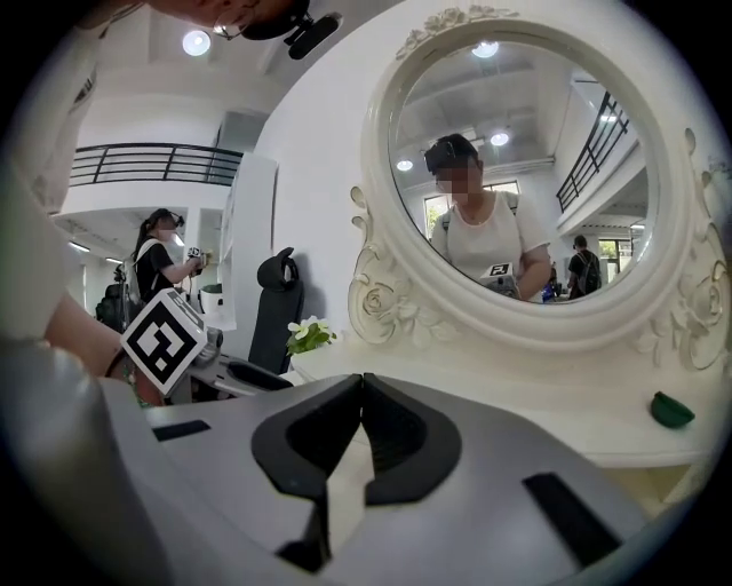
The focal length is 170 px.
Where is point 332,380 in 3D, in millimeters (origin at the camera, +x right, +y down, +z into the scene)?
(-21, 54, 94)

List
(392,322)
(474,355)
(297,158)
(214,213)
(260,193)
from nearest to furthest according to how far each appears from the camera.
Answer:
1. (474,355)
2. (392,322)
3. (297,158)
4. (260,193)
5. (214,213)

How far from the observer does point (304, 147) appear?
0.717m

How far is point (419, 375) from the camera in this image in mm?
237

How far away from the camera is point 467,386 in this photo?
0.201 metres

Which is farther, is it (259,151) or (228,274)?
(259,151)

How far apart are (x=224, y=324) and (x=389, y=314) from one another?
116.0 centimetres

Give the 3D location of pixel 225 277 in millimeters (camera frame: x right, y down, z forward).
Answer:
(-1281, -111, 1304)

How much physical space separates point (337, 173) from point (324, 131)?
33.2cm

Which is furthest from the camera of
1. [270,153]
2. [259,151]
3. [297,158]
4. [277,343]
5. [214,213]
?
[214,213]

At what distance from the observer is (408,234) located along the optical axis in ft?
0.811

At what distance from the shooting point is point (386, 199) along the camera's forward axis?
26.8 cm

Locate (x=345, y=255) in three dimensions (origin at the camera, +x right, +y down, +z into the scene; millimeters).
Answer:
(-64, -101, 502)

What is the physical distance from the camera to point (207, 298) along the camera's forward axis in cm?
164.8

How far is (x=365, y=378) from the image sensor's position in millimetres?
99

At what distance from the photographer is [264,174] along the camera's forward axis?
94.9cm

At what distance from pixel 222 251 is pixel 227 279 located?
0.938ft

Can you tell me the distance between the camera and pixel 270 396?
0.067m

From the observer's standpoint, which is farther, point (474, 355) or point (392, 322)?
point (392, 322)

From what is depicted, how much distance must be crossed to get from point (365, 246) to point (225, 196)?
3.536 m

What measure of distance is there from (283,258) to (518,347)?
688 mm

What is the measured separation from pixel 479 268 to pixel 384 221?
0.163 metres

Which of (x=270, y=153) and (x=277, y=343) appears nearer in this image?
(x=277, y=343)
